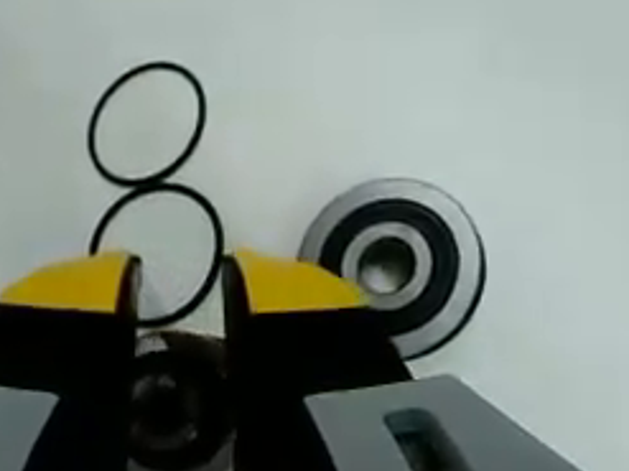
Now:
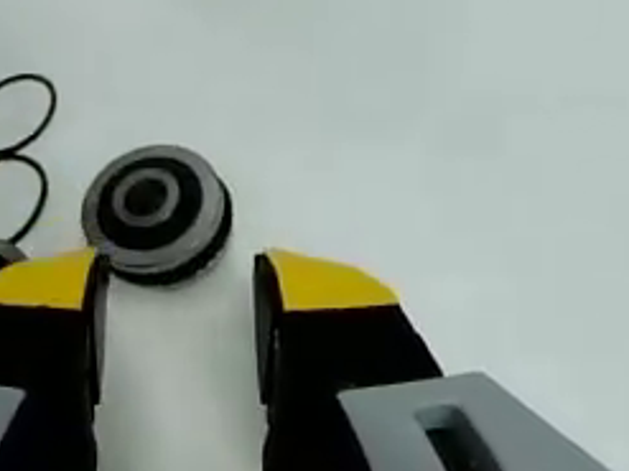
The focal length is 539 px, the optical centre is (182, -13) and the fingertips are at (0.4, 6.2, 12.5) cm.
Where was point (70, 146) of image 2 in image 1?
[239, 166]
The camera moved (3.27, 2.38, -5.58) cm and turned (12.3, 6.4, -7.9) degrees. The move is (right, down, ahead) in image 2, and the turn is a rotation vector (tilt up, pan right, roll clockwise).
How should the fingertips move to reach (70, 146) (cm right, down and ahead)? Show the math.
In image 1: (239, 166)
Lens distortion: small
Corrected for the turn = (239, 166) rotated by (-12.3, -6.4, 7.9) degrees = (145, 308)
Parallax in y = 308 - 146 = 162 px
Pixels from centre = 308 - (-13) = 321 px
Depth = (focal length * move down - pixels from centre * move ahead) / parallax = (539 * 2.38 - 321 * (-5.58)) / 162 = (1282.82 - (-1791.18)) / 162 = 3074 / 162 = 19.0 cm
Right of the camera ~ -4.1 cm
Down from the camera ~ 5.8 cm
Offset = (right, down, depth) - fingertips = (-4.1, 5.8, 19.0) - (0.4, 6.2, 12.5) = (-4.5, -0.4, 6.5) cm
Between the fingers? no
